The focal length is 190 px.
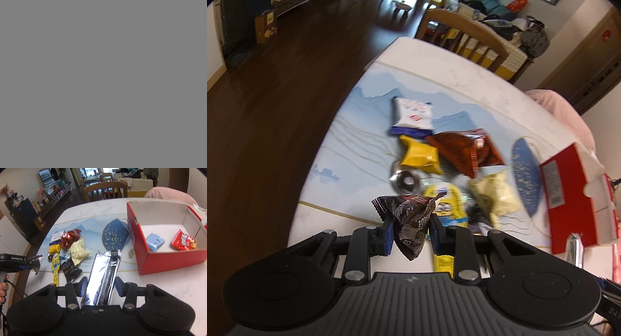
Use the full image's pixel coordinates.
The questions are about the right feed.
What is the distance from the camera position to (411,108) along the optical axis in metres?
0.280

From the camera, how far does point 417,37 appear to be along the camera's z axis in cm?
73.4

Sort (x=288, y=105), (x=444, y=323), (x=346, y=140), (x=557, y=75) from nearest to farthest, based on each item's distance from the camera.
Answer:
(x=444, y=323) → (x=346, y=140) → (x=288, y=105) → (x=557, y=75)

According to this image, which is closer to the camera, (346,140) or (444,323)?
(444,323)

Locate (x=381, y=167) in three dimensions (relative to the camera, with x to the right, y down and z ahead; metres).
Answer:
(-0.038, -0.007, 0.242)

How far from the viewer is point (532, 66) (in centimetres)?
161.8

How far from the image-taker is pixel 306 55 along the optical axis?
1257 millimetres

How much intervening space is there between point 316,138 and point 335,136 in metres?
0.907

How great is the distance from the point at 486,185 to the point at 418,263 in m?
0.134

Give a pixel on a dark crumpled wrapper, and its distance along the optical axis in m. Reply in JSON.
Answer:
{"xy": [411, 220], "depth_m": 0.131}

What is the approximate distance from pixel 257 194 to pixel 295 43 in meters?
1.458

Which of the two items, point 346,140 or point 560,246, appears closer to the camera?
point 346,140

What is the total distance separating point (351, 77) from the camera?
4.304 ft

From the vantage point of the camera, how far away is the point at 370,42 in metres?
1.620

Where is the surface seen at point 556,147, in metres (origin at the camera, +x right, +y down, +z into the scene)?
(0.437, -0.074, 0.461)

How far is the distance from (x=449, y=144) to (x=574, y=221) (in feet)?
0.921

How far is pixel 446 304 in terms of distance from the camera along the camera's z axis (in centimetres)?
4.7

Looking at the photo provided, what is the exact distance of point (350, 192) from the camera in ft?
0.705
